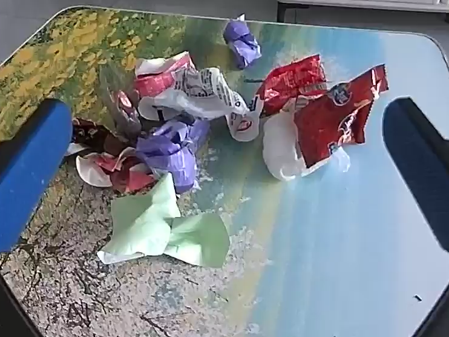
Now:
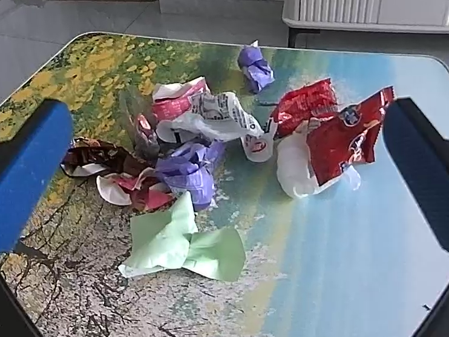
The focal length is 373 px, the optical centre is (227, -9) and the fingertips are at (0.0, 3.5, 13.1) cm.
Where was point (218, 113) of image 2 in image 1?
[202, 89]
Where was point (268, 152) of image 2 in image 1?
[254, 131]
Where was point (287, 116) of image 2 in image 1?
[274, 93]
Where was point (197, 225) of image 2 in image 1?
[179, 209]
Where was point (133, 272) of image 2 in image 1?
[113, 258]
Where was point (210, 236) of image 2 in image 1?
[193, 220]
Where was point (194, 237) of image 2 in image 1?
[176, 221]
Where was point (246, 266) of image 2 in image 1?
[231, 252]
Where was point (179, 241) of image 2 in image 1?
[160, 226]
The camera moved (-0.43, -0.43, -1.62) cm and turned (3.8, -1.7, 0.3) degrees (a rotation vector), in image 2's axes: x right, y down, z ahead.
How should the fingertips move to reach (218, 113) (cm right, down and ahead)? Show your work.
Same point in image 1: (202, 89)
Lens distortion: small
With the camera's turn undone = (202, 89) rotated by (-3.8, 1.7, -0.3) degrees = (213, 116)
Parallax in x = 213 - 218 = -5 px, too small to triangulate
Estimated depth ≈ 34.1 cm
Right of the camera ≈ -0.9 cm
Down from the camera ≈ 11.5 cm
Offset = (right, down, depth) - fingertips = (-0.9, 11.5, 34.1) - (0.0, 3.5, 13.1) = (-0.9, 8.0, 21.0) cm
Is that point where the fingertips would close? no
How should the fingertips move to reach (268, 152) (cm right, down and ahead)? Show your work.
Same point in image 1: (254, 131)
Lens distortion: too large to triangulate
Estimated depth ≈ 32.9 cm
Right of the camera ≈ 3.9 cm
Down from the camera ≈ 15.3 cm
Offset = (right, down, depth) - fingertips = (3.9, 15.3, 32.9) - (0.0, 3.5, 13.1) = (3.9, 11.8, 19.8) cm
Is that point where the fingertips would close? no
